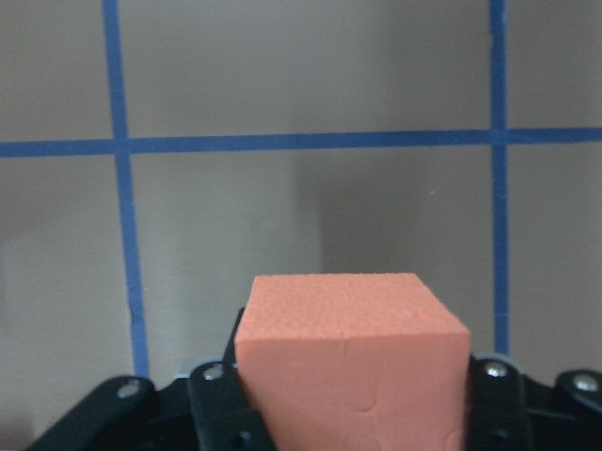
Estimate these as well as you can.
Checking: how far is pixel [131, 277] from my camera right now? Report lengths in cm.
=> Somewhere near 29.2 centimeters.
Say how far pixel [72, 121] is from pixel [104, 56]. Report lengths in cm.
=> Roughly 4.6 centimeters.
Looking at this photo, what's the depth of pixel [104, 56]? Report lengths in cm.
=> Maybe 27.8 centimeters.
Range to pixel [64, 111]? Report lengths in cm.
=> It's about 28.2 centimeters away.
What is the distance between the camera and pixel [72, 121]? Report lengths in cm.
=> Approximately 28.2 centimeters.
Compute the depth of pixel [522, 180] in camera coordinates. Report lengths in cm.
=> 28.4 centimeters.
